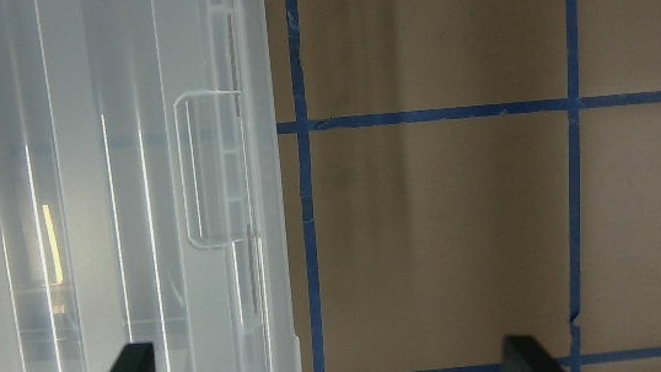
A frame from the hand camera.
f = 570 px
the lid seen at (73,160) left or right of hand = left
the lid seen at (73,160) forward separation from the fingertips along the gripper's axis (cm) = 30.2
